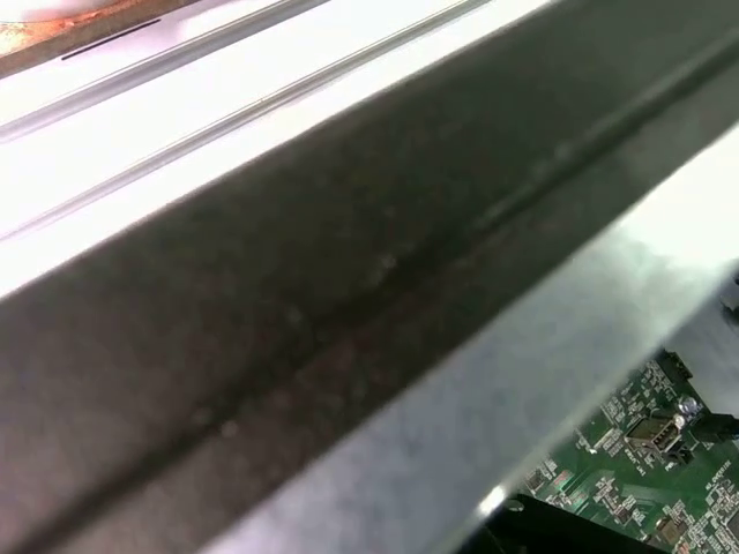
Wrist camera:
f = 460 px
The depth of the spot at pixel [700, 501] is 0.19 meters.
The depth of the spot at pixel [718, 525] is 0.19 meters.
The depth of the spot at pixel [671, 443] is 0.18 meters.
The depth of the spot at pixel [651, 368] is 0.20 meters.
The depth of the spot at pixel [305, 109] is 0.21 meters.
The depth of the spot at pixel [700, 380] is 0.22 meters.
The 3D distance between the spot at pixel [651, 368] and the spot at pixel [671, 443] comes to 0.03 meters.
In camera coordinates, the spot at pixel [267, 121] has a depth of 0.20 meters.
